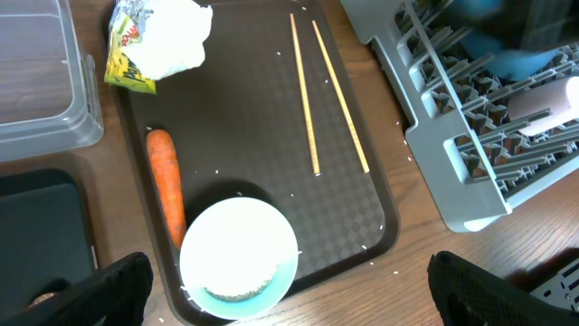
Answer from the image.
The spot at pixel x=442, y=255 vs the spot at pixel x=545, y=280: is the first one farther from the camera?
nope
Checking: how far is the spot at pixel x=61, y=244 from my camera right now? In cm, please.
approx. 29.5 cm
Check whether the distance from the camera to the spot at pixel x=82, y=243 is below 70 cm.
yep
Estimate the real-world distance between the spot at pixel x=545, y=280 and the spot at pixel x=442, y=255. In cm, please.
approx. 51.2 cm
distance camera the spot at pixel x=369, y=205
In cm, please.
approx. 40.5 cm
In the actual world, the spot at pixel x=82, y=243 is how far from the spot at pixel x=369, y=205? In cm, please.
approx. 34.0 cm
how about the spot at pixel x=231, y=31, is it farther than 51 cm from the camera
nope
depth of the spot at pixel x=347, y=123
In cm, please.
approx. 42.1 cm
